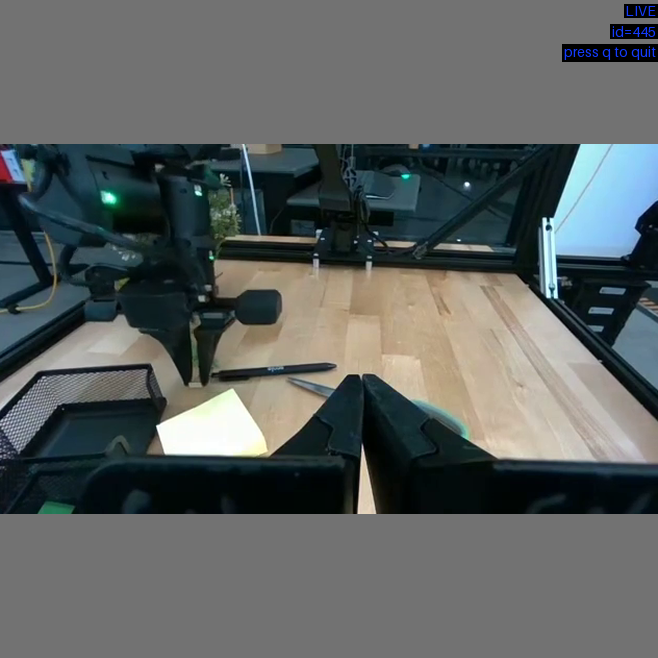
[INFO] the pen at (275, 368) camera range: 39 centimetres.
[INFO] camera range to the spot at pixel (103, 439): 31 centimetres.
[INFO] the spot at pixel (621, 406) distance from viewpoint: 36 centimetres.
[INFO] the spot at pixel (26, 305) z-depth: 217 centimetres.
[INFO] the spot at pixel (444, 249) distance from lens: 71 centimetres.
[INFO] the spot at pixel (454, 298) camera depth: 58 centimetres.
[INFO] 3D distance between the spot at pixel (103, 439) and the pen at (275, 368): 18 centimetres.
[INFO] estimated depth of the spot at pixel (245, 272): 66 centimetres.
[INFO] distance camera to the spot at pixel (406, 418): 7 centimetres.
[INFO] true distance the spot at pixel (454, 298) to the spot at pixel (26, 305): 269 centimetres.
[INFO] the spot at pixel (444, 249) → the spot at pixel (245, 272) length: 41 centimetres.
